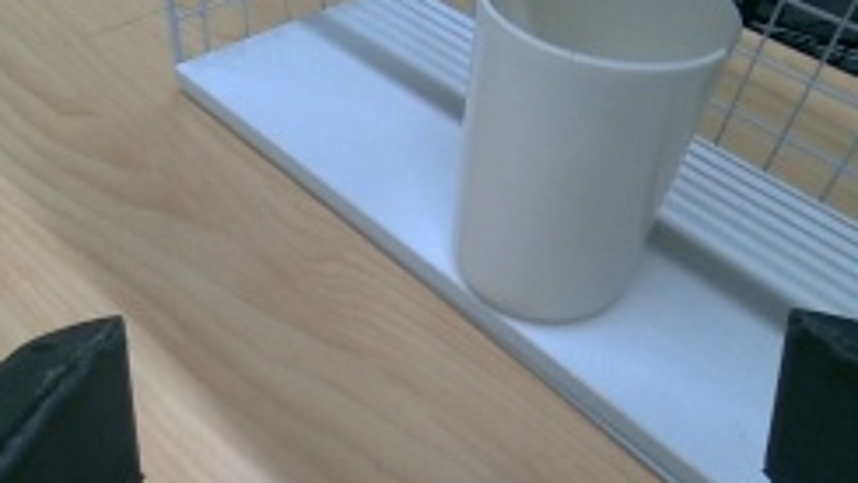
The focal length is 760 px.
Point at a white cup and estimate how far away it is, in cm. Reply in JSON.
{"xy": [611, 29], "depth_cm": 24.3}
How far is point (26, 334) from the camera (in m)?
0.27
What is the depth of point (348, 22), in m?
0.40
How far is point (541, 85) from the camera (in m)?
0.20
